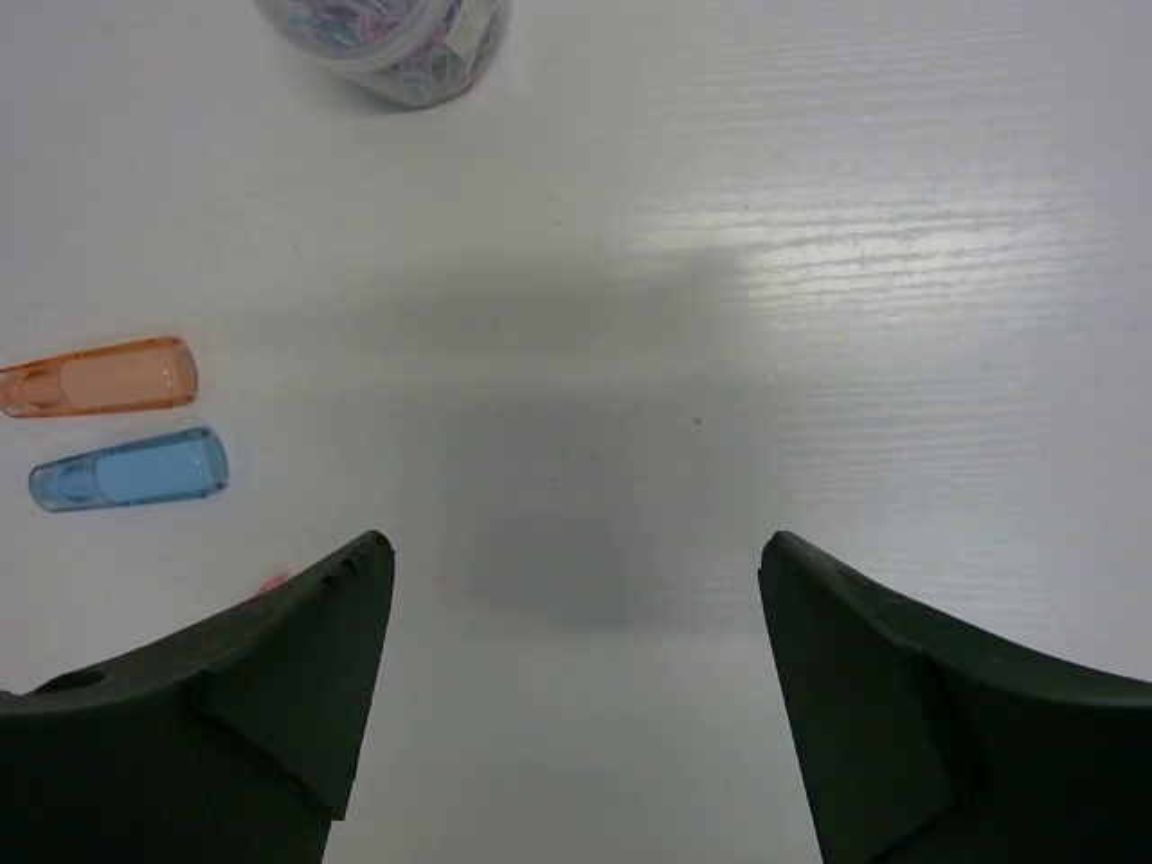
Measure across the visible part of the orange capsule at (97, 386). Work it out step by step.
True size: about 2.4 cm
Edges: (92, 350), (101, 412)
Apparent size = sqrt((101 - 92)^2 + (412 - 350)^2) = 63 px
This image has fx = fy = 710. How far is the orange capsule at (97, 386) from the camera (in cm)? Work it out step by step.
Distance = focal length * true size / apparent size = 710 * 2.4 / 63 = 27.0 cm
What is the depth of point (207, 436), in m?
0.27
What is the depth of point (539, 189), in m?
0.24
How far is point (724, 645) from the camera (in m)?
0.26
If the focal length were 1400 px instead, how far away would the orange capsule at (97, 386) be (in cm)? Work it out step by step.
Distance = focal length * true size / apparent size = 1400 * 2.4 / 63 = 53.3 cm
